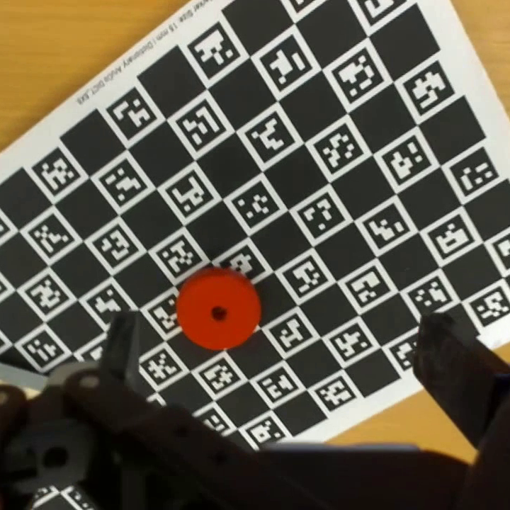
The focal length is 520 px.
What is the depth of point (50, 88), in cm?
20.9
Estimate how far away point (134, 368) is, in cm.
13.6
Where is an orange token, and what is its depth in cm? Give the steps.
Pixel: (218, 303)
Edge pixels: (176, 309), (260, 309)
Span in pixels = 260 - 176 = 84 px
Physical span ≈ 3.6 cm
Depth = focal length × physical span / span in pixels = 520 × 3.6 / 84 = 22.3 cm
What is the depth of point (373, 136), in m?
0.208
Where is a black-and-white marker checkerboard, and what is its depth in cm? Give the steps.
Pixel: (290, 151)
Edge pixels: (0, 361), (495, 94)
Span in pixels = √((495 - 0)² + (361 - 94)²) = 562 px
Physical span ≈ 24.0 cm
Depth = focal length × physical span / span in pixels = 520 × 24.0 / 562 = 22.2 cm
